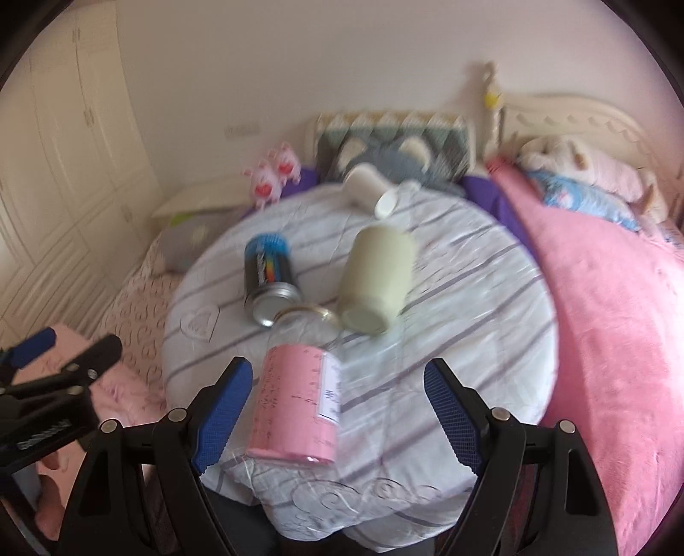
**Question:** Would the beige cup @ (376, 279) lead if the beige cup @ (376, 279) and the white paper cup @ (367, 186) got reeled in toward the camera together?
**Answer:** yes

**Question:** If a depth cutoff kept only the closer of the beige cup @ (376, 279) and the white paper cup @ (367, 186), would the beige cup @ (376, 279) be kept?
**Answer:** yes

